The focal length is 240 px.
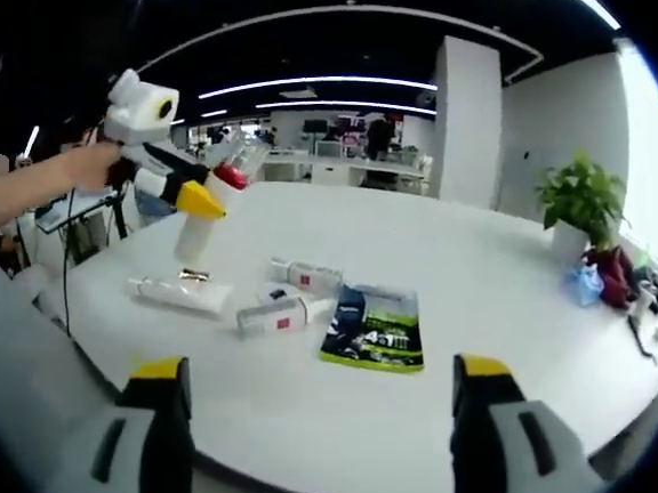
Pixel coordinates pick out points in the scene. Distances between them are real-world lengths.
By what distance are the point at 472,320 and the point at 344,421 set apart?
23.9 cm

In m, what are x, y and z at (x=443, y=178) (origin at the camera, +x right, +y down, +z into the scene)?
(1.300, -0.772, 2.422)

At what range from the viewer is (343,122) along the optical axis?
4.69m

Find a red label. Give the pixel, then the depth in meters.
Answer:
(282,322), 0.269 meters

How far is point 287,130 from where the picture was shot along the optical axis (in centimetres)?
521.8

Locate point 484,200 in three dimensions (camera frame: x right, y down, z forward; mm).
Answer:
(1857, -559, 2386)

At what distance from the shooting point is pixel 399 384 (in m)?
0.21

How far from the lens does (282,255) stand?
0.47 meters

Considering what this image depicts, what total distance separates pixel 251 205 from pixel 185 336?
1.998 feet

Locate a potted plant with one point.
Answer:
(578, 208)

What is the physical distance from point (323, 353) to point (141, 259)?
451mm

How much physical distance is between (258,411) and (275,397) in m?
0.02

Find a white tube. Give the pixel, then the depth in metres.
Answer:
(181, 292), 0.293 metres

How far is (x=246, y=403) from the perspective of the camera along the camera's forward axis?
0.590 ft

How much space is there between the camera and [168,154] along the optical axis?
0.706ft

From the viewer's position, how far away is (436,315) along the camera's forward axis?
311mm

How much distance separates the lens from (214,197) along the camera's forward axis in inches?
8.12

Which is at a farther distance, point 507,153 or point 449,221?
point 507,153

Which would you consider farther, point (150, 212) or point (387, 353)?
point (150, 212)

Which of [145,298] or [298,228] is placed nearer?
[145,298]
